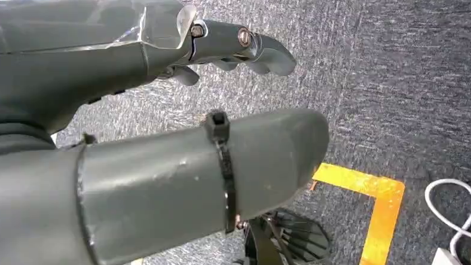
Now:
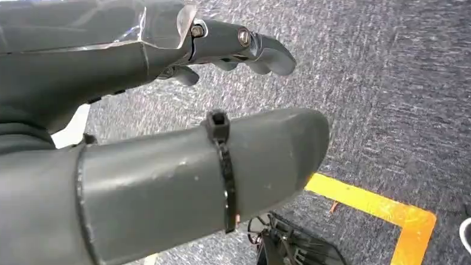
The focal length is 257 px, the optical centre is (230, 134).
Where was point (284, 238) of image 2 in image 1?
[269, 220]
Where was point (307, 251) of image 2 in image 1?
[292, 230]
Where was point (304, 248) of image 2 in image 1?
[289, 227]
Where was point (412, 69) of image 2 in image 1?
[376, 50]
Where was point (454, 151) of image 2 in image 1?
[417, 123]
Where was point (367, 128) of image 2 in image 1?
[340, 108]
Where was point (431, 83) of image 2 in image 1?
[393, 62]
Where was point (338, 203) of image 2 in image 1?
[317, 182]
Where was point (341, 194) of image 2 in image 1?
[320, 173]
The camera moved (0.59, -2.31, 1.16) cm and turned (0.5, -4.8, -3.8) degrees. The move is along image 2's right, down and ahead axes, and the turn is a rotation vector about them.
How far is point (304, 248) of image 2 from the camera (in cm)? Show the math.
Same point in image 1: (289, 227)
Lens distortion: small
With the camera's turn undone = (289, 227) rotated by (-0.5, 4.8, 3.8) degrees = (306, 236)
Disparity in y = 236 - 248 = -12 px
Pixels from centre = 236 - 134 = 102 px
Depth = (focal length * move down - pixels from centre * move ahead) / disparity = (257 * (-2.31) - 102 * 1.16) / (-12) = (-593.67 - 118.32) / (-12) = -711.99 / (-12) = 59.3 cm
